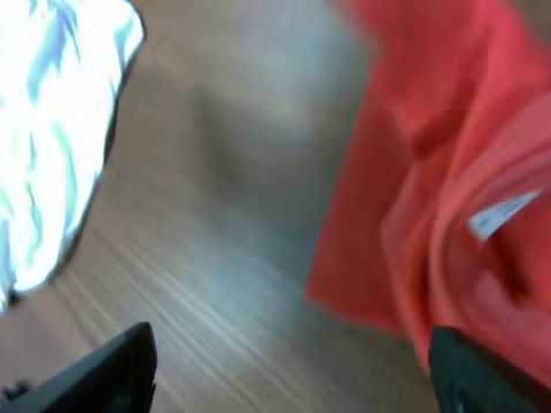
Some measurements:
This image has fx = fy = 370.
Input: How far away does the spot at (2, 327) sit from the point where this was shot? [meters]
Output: Maybe 0.428 meters.
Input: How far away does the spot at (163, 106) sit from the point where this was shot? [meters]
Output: Maybe 0.289 meters.
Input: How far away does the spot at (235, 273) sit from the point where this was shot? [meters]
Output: Maybe 0.253 meters.
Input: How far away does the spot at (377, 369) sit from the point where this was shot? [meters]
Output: Maybe 0.201 meters.
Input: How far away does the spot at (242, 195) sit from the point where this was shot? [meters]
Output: Maybe 0.249 meters.
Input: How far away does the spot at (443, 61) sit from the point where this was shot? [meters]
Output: Maybe 0.175 meters.
